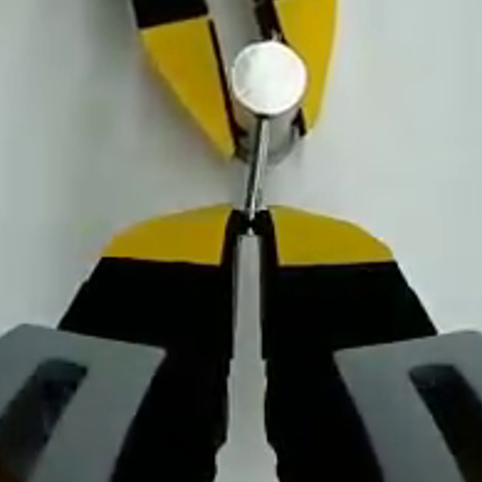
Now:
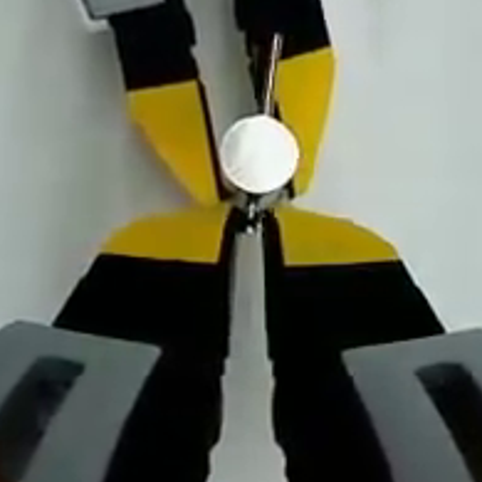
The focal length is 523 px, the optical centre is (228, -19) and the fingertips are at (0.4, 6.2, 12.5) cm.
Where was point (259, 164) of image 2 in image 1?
[269, 84]
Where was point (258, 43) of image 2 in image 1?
out of view
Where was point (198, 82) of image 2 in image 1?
[208, 20]
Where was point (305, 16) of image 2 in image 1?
out of view
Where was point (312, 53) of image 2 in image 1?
out of view
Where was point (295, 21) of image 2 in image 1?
out of view
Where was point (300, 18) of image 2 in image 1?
out of view
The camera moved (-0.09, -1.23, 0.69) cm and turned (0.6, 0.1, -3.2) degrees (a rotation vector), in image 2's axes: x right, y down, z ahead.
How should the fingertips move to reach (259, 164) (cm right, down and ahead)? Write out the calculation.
Match in image 1: (269, 84)
Lens distortion: too large to triangulate
Depth by eye: about 11.7 cm
Right of the camera: about 0.7 cm
Down from the camera: about 4.3 cm
From the fingertips = (right, down, depth) - fingertips = (0.7, 4.3, 11.7) - (0.4, 6.2, 12.5) = (0.3, -1.9, -0.8) cm
Is that point where the fingertips would close? no
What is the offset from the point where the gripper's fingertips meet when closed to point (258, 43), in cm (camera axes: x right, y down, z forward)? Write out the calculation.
Match in image 1: out of view, so can't triangulate
Depth by eye: about 14.9 cm
Right of the camera = (x - centre x) * depth / focal length = (258 - 228) * 14.9 / 523 = 0.9 cm
Down from the camera = (y - centre y) * depth / focal length = (43 - (-19)) * 14.9 / 523 = 1.8 cm
From the fingertips = (right, down, depth) - fingertips = (0.9, 1.8, 14.9) - (0.4, 6.2, 12.5) = (0.5, -4.4, 2.4) cm
Is that point where the fingertips would close? no
